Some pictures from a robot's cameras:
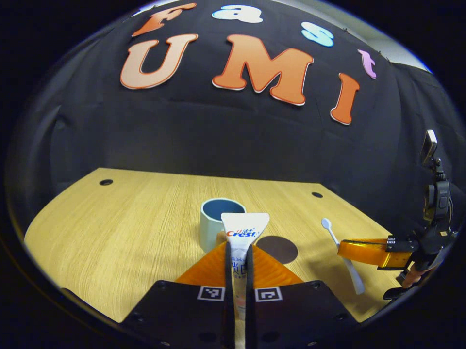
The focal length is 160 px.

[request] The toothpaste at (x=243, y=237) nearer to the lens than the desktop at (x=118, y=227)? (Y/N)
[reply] Y.
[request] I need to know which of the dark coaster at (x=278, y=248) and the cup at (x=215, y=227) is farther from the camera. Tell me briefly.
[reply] The dark coaster, I'd say.
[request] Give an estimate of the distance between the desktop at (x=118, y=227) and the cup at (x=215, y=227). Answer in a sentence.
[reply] I'd say 22.1 centimetres.
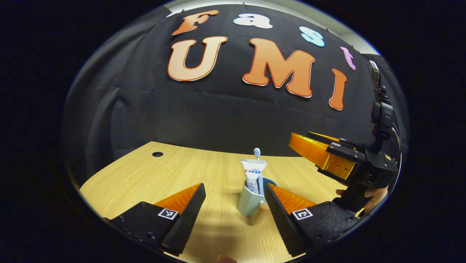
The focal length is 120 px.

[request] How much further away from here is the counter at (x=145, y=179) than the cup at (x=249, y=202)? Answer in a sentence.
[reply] The counter at (x=145, y=179) is farther by 8.3 centimetres.
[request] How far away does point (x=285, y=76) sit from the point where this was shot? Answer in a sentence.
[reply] I'd estimate 48.2 centimetres.
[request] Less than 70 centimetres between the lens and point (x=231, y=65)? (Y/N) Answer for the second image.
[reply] Y.
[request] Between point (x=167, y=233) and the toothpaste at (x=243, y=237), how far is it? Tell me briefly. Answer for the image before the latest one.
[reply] roughly 20.8 centimetres
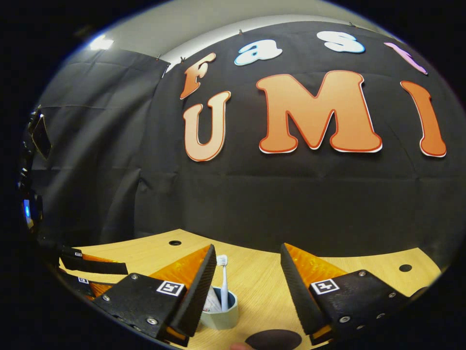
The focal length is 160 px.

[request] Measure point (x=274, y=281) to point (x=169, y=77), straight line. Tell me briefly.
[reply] roughly 133.3 centimetres
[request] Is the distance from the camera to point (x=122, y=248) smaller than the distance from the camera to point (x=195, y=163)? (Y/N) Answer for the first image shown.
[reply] Y.
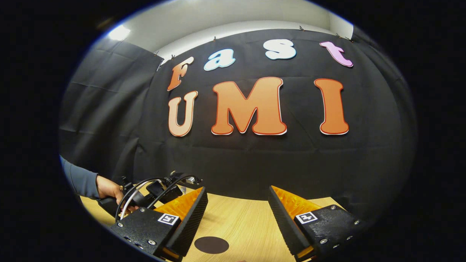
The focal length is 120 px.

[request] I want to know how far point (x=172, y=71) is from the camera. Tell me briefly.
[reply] About 89.0 centimetres.
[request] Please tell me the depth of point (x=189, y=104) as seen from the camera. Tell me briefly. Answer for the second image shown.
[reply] 54.5 centimetres, roughly.
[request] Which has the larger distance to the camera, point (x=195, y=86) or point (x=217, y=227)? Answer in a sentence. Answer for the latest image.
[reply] It would be point (x=195, y=86).
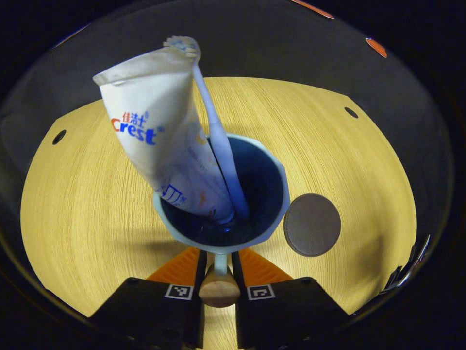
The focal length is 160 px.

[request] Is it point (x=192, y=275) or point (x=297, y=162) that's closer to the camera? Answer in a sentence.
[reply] Point (x=192, y=275) is closer to the camera.
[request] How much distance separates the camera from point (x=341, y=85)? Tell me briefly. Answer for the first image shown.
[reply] Depth: 47.8 centimetres.
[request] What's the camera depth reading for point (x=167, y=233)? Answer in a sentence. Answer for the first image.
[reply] Point (x=167, y=233) sits about 27.2 centimetres away.
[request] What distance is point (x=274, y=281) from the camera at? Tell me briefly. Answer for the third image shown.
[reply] 27.9 centimetres, roughly.
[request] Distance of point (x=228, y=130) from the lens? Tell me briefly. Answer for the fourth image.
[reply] 57.5 centimetres, roughly.
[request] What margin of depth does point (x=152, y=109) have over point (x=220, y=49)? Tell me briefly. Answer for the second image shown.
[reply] By about 9.9 centimetres.
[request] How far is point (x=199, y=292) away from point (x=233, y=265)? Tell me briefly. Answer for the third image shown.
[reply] Roughly 36.3 centimetres.
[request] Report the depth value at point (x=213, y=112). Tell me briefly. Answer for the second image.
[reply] 55.7 centimetres, roughly.
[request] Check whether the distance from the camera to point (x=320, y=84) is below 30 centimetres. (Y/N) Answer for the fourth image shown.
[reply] N.
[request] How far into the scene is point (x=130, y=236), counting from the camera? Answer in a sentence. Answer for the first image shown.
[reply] It's roughly 23.7 centimetres from the lens.
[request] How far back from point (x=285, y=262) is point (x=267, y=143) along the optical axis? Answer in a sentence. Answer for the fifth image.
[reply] It's 8.1 centimetres deeper.
